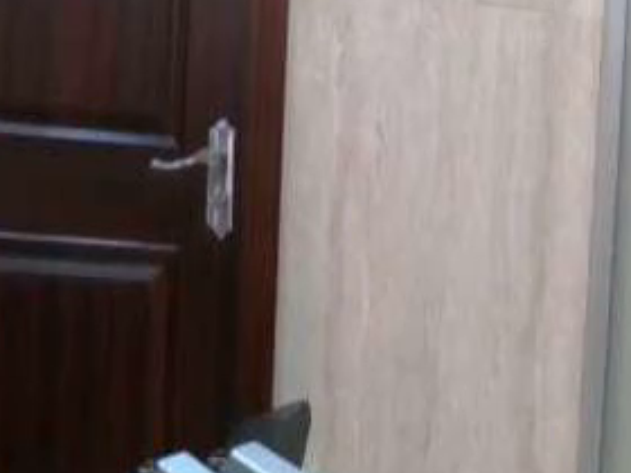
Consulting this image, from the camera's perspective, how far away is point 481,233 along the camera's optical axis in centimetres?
116.4

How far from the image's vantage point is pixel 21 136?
1.31 meters

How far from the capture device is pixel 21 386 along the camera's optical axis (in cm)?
134.8

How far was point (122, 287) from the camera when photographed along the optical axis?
131.8 centimetres

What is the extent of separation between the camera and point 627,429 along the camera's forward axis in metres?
1.13

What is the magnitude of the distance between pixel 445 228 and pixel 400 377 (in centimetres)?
19.4

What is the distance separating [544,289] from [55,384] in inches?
32.60

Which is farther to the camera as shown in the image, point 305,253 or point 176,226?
point 176,226

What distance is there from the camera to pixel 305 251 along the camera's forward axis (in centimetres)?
118.8

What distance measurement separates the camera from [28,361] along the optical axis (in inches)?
52.89

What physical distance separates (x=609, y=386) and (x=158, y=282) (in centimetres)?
76.1

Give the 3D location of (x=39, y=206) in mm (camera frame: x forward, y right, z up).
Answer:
(1320, -447, 42)

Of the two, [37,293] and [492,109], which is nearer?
[492,109]

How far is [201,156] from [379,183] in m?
0.31

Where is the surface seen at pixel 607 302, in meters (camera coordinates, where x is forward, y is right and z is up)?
(1.124, 0.468, -0.081)

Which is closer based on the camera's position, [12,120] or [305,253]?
[305,253]

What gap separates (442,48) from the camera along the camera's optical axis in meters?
1.15

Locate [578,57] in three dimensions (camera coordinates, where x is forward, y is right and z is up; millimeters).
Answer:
(1135, 427, 219)

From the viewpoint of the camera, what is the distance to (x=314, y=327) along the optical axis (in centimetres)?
119.5

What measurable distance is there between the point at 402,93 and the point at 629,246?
0.41 meters

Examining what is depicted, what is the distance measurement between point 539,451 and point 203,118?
2.289 feet
